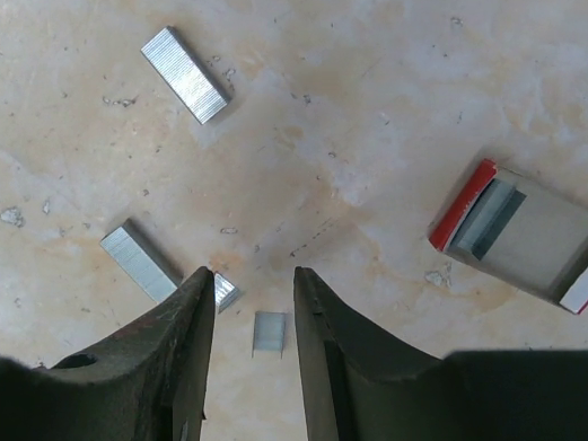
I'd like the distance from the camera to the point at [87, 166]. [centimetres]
16 cm
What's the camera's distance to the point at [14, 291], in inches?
7 in
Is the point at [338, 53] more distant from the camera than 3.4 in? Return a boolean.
true
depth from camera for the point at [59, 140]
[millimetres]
156 mm
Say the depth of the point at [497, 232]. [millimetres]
170 mm
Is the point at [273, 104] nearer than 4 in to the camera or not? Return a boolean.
false
